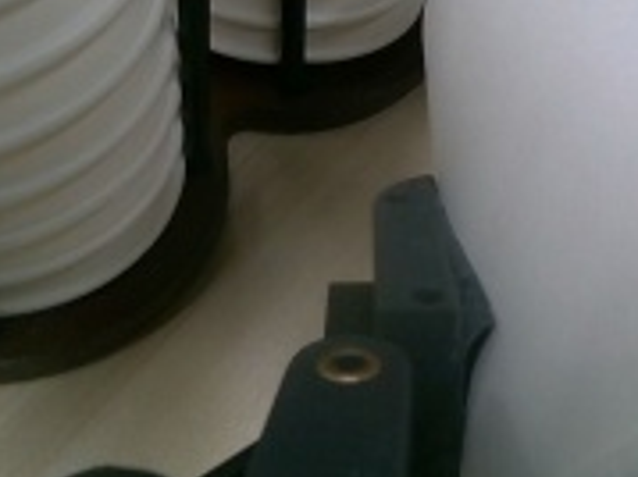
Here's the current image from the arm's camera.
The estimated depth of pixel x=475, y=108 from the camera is 100mm.
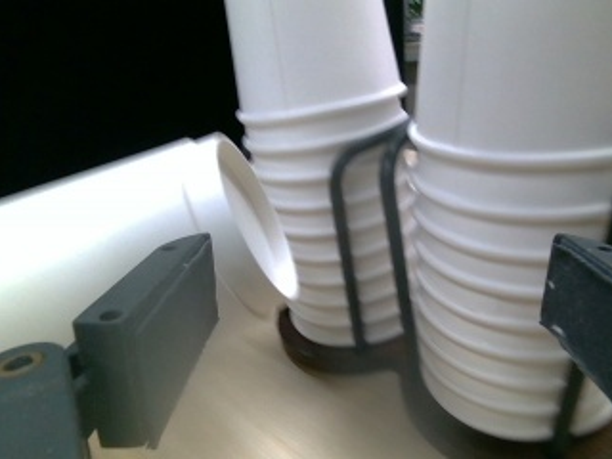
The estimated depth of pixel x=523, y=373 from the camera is 144mm.
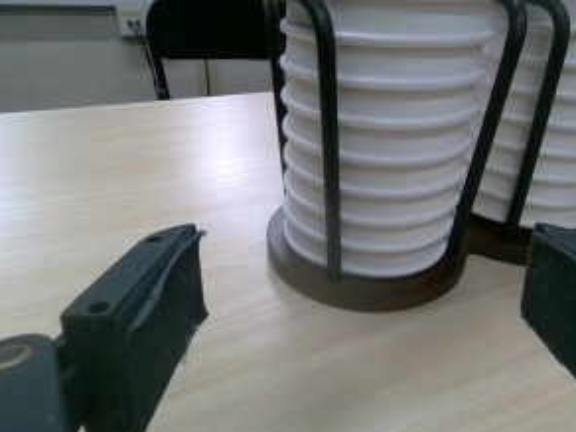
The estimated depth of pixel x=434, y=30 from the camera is 143mm.
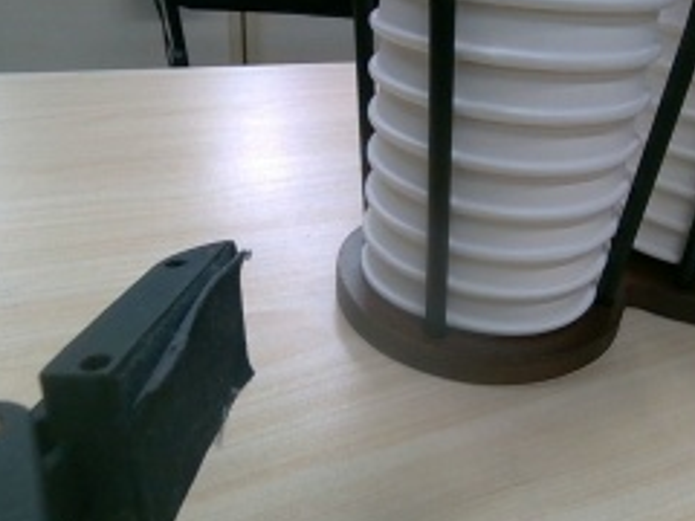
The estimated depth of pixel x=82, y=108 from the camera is 406mm.
